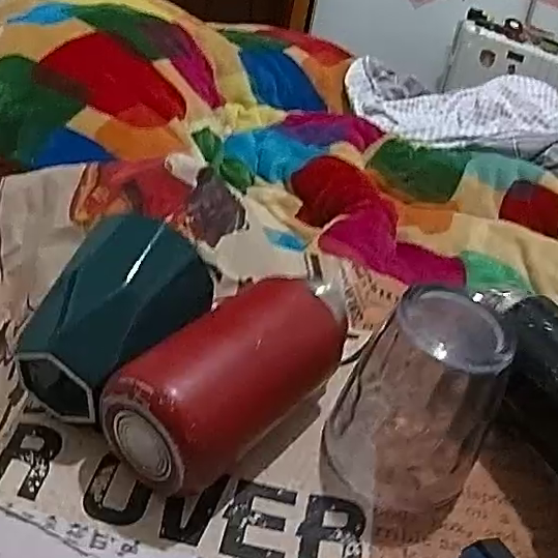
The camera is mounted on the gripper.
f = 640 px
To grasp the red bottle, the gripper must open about 57 millimetres.
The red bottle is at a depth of 255 millimetres.
